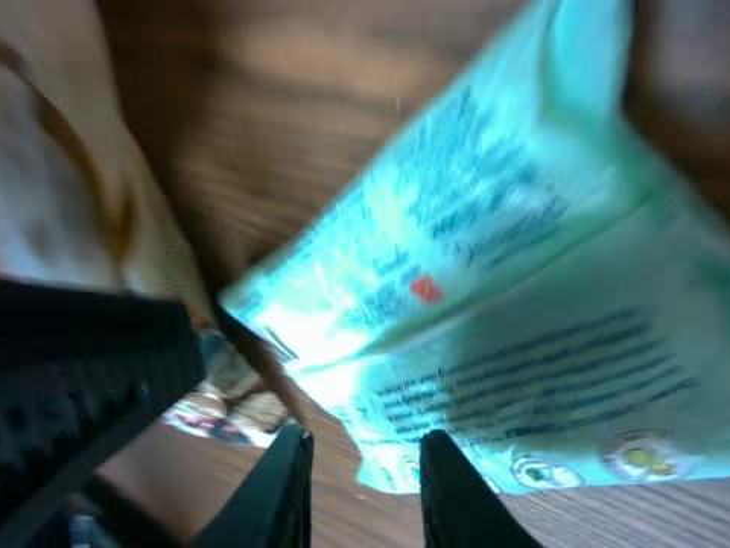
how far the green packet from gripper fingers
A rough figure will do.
4 cm
